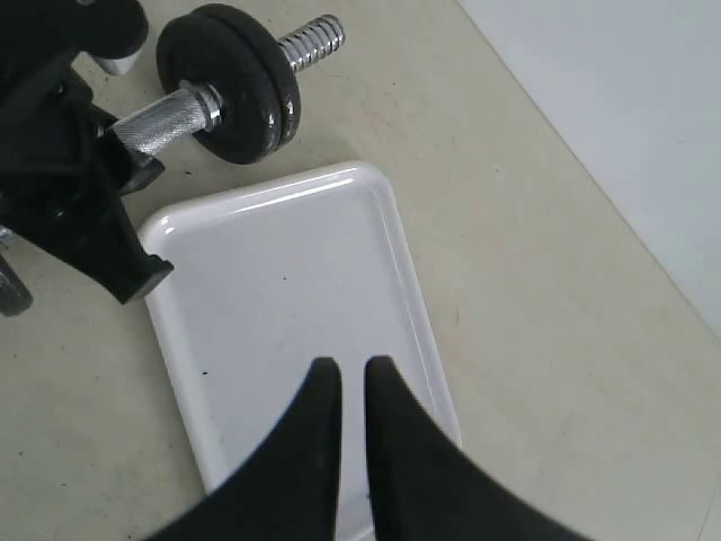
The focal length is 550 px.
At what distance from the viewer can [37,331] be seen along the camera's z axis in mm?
318

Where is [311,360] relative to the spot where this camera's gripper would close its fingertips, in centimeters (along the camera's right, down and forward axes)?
(-3.3, 4.9, 27.8)

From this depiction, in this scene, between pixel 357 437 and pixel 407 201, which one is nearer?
pixel 357 437

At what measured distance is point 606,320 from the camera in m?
0.559

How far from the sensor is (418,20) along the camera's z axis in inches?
18.69

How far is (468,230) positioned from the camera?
1.579 feet

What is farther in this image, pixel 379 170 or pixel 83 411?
pixel 379 170

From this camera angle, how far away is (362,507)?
40.8 cm

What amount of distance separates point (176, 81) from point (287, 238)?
13.2cm

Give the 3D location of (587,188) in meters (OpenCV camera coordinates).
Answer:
(0.231, -0.058, 0.563)

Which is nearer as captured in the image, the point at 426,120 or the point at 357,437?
the point at 357,437

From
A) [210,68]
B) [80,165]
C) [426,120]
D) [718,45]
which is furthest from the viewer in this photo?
[426,120]

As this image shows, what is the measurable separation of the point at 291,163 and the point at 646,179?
0.339 m

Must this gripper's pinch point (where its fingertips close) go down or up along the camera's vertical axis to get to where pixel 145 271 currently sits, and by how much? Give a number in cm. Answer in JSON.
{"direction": "up", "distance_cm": 2.1}

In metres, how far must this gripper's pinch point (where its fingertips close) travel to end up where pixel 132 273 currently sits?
0.153

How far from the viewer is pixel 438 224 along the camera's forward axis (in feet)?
1.532

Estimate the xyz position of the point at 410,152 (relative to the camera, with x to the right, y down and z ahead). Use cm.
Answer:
(4.3, -7.8, 45.8)

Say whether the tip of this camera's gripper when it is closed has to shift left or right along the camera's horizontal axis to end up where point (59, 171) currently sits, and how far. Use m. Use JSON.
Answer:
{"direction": "left", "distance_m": 0.118}

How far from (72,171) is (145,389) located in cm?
16.8

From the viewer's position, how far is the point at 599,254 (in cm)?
56.3

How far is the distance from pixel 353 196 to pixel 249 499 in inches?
14.32

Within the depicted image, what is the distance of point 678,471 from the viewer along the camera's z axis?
59.4 centimetres

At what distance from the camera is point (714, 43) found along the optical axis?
1.276ft

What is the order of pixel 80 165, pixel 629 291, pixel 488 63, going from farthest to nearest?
1. pixel 629 291
2. pixel 488 63
3. pixel 80 165

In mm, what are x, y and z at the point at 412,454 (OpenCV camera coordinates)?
(8, 29, 79)

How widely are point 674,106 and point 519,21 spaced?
0.142 meters

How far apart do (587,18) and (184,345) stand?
38.4 cm
